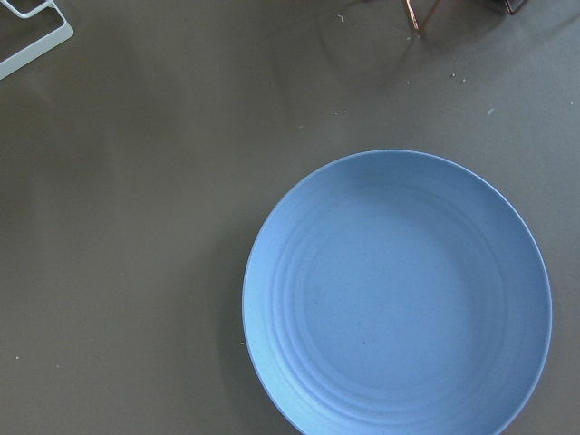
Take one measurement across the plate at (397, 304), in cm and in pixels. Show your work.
Physical size ≈ 22.8 cm
Opposite edges: (244, 292), (549, 292)
Size in the image = 549 − 244 = 305 px
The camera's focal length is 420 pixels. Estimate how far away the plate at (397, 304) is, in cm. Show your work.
Depth = focal length × physical size / size in the image = 420 × 22.8 / 305 = 31.4 cm
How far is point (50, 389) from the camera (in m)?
0.308
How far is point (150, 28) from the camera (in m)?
0.358
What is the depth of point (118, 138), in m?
0.341
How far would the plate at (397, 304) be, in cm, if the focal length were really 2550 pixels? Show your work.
Depth = focal length × physical size / size in the image = 2550 × 22.8 / 305 = 190.6 cm
